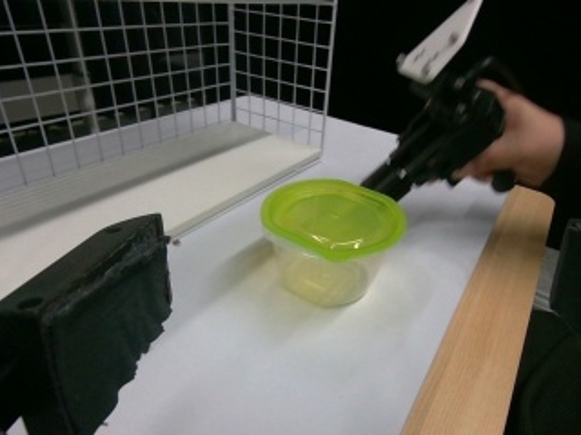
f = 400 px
Find the depth of the lime-green lid. (in cm) Just the number. 28.8
